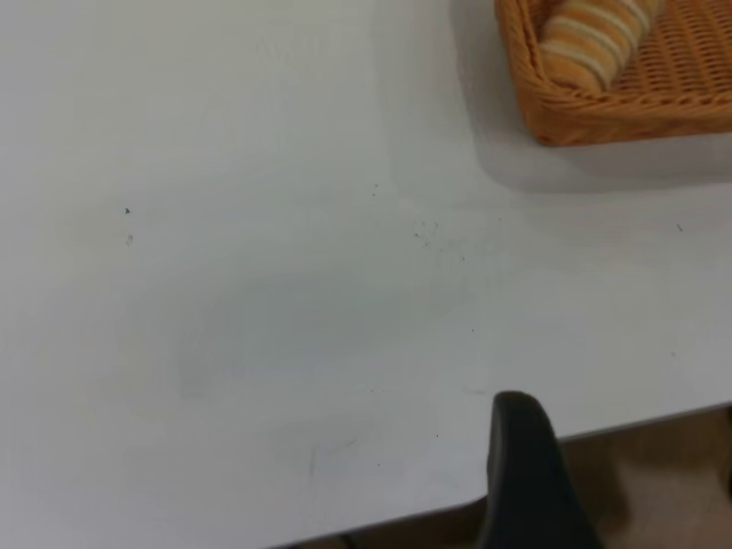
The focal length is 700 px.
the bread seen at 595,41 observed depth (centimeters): 46.9
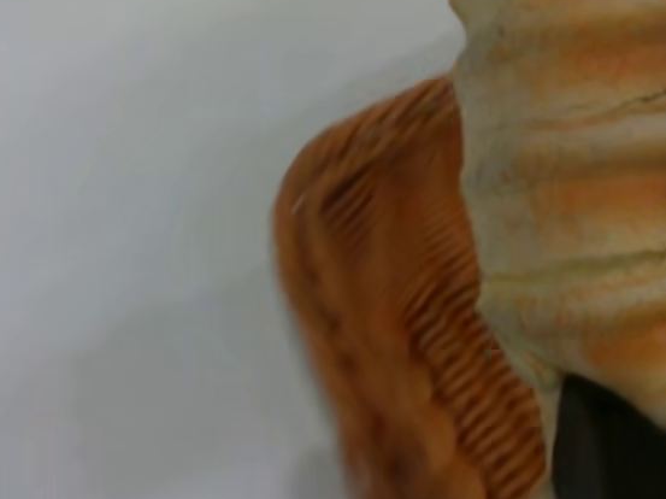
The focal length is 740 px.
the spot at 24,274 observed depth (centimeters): 31.0
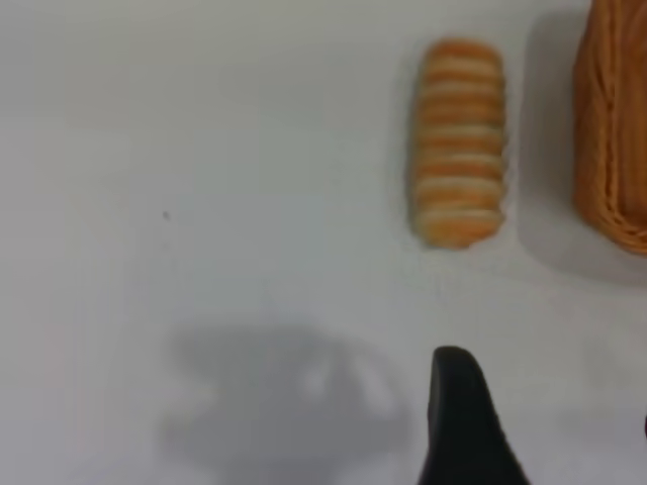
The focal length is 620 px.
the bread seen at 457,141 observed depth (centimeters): 40.4
